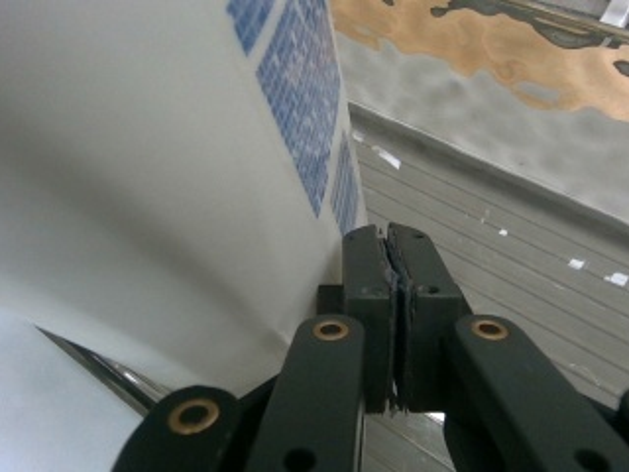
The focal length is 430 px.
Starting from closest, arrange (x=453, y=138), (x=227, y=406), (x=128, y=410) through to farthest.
(x=227, y=406), (x=128, y=410), (x=453, y=138)

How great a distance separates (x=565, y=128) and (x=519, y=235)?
4.5 cm

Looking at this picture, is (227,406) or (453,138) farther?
(453,138)

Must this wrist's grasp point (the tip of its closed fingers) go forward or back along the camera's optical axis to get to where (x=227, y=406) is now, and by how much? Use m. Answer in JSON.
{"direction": "back", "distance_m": 0.052}

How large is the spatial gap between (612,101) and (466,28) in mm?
55

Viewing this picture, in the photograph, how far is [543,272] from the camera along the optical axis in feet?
0.54

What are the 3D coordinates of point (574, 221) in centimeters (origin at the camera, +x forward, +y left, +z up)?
(17.1, -10.9, 0.6)

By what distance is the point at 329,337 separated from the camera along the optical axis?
0.233 feet

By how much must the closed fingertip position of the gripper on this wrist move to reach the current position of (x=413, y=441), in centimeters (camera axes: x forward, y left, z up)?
(2.9, -1.6, -6.3)

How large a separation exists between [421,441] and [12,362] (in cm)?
15.9

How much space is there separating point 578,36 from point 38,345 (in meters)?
0.23

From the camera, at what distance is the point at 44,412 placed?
164 mm

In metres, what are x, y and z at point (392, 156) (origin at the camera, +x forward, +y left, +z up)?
(0.200, -0.037, 0.038)

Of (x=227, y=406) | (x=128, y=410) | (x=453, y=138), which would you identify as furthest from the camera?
(x=453, y=138)

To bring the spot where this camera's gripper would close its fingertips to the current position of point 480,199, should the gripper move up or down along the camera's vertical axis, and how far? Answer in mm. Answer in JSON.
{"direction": "up", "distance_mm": 22}

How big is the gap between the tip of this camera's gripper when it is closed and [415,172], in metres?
0.10

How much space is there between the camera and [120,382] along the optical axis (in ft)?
0.54

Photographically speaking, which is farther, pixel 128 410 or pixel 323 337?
pixel 128 410

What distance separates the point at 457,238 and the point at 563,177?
5.2cm

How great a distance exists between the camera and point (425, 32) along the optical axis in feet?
0.52

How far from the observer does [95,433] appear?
0.16m

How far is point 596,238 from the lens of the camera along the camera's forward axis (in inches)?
6.56

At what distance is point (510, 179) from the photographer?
0.606ft

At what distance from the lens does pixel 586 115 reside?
14.4 centimetres

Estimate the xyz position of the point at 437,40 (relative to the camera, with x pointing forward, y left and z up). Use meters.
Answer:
(0.159, -0.047, 0.075)
